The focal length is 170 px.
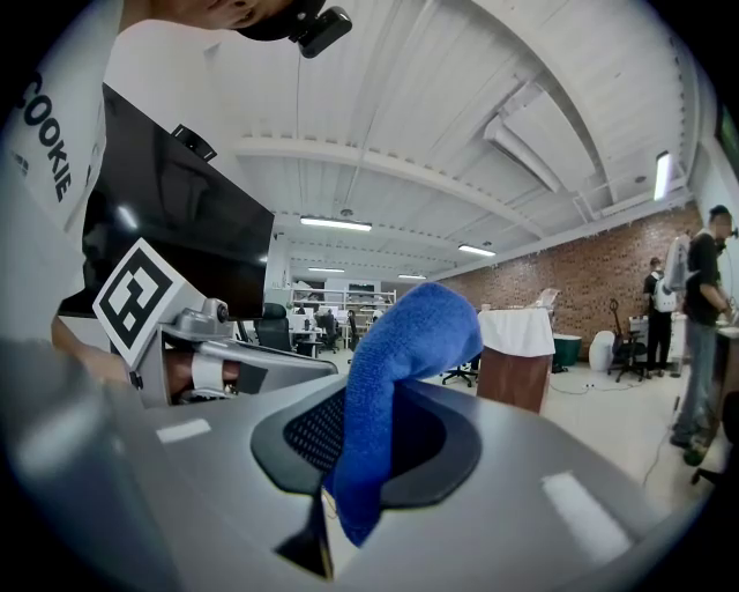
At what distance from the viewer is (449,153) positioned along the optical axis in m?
1.62

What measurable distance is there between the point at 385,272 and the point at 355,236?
1553mm

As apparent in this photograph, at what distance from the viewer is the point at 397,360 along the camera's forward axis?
3.19 inches

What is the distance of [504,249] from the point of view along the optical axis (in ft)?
12.23

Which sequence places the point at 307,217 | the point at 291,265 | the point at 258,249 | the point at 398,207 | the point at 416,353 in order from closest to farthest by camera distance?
the point at 416,353 < the point at 258,249 < the point at 307,217 < the point at 398,207 < the point at 291,265

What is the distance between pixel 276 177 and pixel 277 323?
1996 millimetres

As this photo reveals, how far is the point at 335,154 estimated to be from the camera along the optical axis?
1598 millimetres

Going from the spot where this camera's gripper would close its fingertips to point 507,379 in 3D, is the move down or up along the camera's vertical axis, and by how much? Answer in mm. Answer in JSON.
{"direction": "down", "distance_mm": 430}

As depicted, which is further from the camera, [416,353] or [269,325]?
[269,325]

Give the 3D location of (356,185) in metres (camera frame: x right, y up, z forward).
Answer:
(-0.220, 1.546, 2.317)

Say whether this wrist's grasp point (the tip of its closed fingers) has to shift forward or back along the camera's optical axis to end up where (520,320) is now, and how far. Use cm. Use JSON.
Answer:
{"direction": "forward", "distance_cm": 62.2}

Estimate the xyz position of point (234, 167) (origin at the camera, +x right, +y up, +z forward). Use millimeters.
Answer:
(-1569, 1433, 1447)

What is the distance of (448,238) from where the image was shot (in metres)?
3.88

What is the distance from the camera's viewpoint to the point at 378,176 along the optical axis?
2118 millimetres

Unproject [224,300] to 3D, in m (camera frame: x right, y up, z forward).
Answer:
(-0.722, -0.042, 0.712)

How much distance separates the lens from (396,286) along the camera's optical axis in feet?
16.95

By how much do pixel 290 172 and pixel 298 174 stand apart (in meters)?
0.11

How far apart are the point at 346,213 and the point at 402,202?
96.5 centimetres

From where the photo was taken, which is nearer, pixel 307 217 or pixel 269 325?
pixel 269 325

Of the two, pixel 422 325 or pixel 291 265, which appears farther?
pixel 291 265

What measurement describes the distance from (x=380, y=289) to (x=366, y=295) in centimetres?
48.1

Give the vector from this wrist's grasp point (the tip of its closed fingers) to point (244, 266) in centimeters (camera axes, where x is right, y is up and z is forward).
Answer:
(-69.1, 19.1, 72.6)

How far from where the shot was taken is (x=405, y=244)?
13.888 ft

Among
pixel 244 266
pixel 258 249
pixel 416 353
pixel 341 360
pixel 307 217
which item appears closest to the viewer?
pixel 416 353

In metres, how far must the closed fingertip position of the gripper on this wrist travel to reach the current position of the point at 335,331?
4.50

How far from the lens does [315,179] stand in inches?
85.40

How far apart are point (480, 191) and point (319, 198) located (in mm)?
2550
